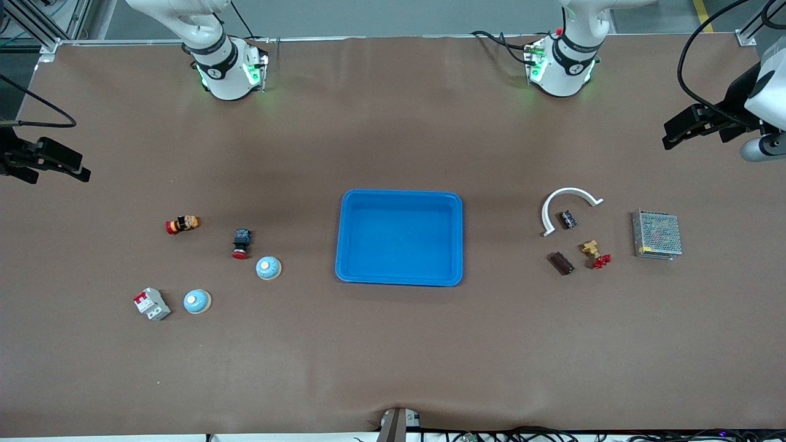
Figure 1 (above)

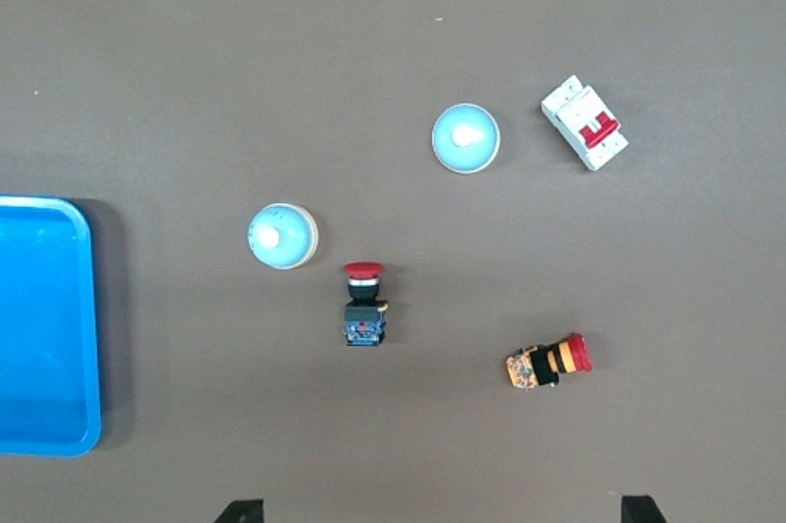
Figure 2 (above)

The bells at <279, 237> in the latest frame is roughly six centimetres across.
